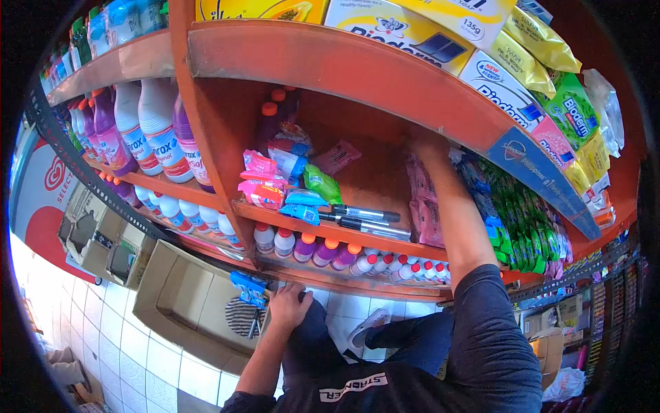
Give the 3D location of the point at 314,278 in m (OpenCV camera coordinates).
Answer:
(-0.078, 0.289, 0.833)

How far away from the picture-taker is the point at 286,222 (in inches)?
14.04

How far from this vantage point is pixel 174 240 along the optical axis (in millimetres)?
626

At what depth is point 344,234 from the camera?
35.4cm

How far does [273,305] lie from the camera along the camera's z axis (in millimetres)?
443

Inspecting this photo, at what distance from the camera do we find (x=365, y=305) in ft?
2.974

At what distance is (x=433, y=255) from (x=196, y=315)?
0.926 meters

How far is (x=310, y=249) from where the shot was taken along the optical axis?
1.720 ft

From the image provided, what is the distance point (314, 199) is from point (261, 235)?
0.253 meters

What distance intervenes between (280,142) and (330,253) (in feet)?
1.006

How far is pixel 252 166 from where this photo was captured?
0.301 m

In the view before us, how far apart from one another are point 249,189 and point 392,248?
25.9 cm

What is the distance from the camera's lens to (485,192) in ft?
1.245

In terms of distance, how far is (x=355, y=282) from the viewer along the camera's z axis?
87.0 centimetres

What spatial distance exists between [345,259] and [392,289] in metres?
0.484

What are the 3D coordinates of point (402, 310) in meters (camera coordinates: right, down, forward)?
(0.353, 0.520, 0.935)

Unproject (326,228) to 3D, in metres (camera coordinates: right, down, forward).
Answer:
(-0.010, 0.034, 0.347)
